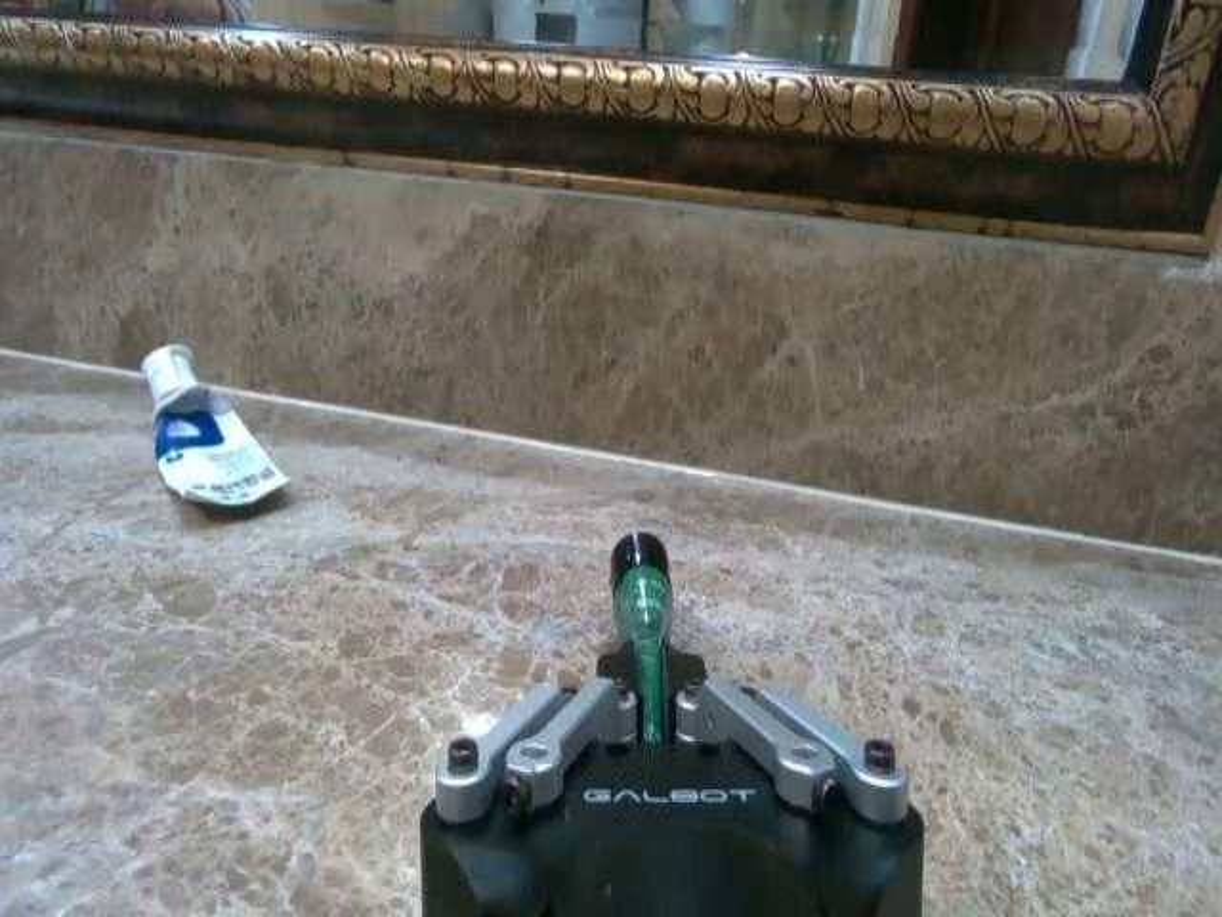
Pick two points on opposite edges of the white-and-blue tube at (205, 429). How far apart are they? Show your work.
Actual size ~ 5.8 cm
Edge pixels: (157, 467), (232, 408)
Size in pixels = sqrt((232 - 157)**2 + (467 - 408)**2) = 95 px
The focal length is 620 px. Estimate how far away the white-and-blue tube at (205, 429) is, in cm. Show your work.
Distance from the camera = focal length * actual size / size in pixels = 620 * 5.8 / 95 = 37.9 cm
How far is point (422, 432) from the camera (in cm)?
41.9
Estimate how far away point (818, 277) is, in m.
0.357
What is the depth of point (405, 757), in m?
0.206
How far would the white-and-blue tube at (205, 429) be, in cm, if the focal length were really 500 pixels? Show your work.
Distance from the camera = focal length * actual size / size in pixels = 500 * 5.8 / 95 = 30.5 cm
